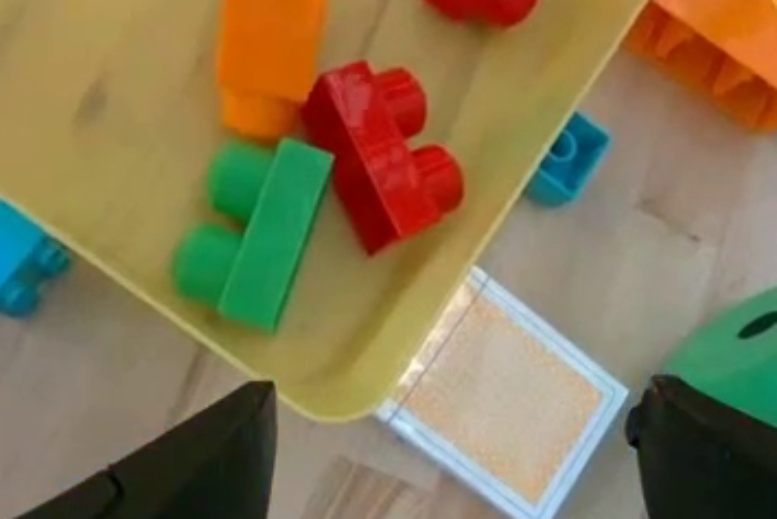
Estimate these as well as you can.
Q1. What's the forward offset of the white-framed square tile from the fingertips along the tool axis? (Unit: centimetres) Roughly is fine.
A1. 13 centimeters or so.

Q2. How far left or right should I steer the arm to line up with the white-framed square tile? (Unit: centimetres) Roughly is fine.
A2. Probably 3 centimeters to the right.

